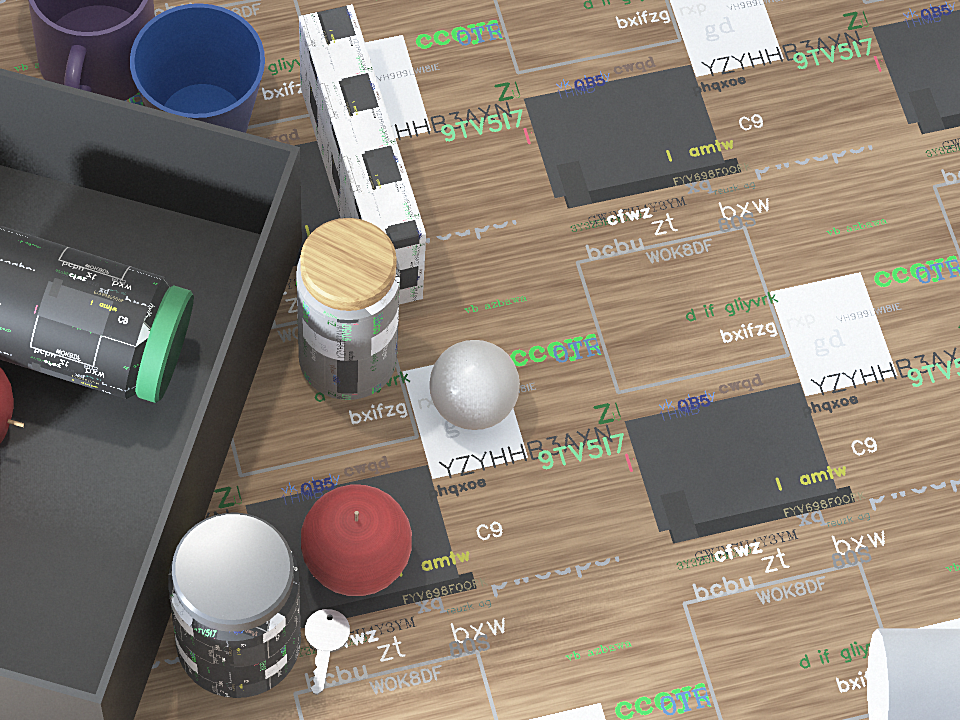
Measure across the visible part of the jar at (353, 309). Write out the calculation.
Physical size ≈ 6.1 cm
Edge pixels: (297, 309), (398, 309)
Size in pixels = 398 - 297 = 101 px
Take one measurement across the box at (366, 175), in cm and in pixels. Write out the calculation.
Physical size ≈ 19.5 cm
Edge pixels: (315, 13), (407, 302)
Size in pixels = √((407 - 315)² + (302 - 13)²) = 303 px
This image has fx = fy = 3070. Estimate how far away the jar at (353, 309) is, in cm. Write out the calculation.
Distance = focal length · physical size / size in pixels = 3070 · 6.1 / 101 = 185.4 cm
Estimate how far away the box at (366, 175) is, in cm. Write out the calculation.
Distance = focal length · physical size / size in pixels = 3070 · 19.5 / 303 = 197.6 cm
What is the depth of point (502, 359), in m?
1.910
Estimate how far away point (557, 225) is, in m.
2.013
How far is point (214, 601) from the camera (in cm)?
175.6
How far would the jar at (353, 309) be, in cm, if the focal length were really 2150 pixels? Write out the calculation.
Distance = focal length · physical size / size in pixels = 2150 · 6.1 / 101 = 129.9 cm
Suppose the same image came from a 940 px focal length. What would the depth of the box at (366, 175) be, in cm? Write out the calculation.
Distance = focal length · physical size / size in pixels = 940 · 19.5 / 303 = 60.5 cm
